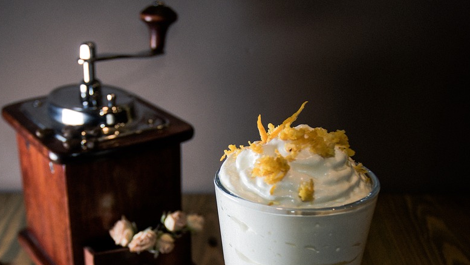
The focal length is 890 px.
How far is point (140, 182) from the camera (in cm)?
59.7
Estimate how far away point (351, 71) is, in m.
0.726
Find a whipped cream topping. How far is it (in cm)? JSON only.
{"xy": [295, 168], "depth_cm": 41.9}
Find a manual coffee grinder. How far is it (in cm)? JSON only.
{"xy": [100, 182], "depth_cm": 58.1}
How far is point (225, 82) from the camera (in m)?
0.743
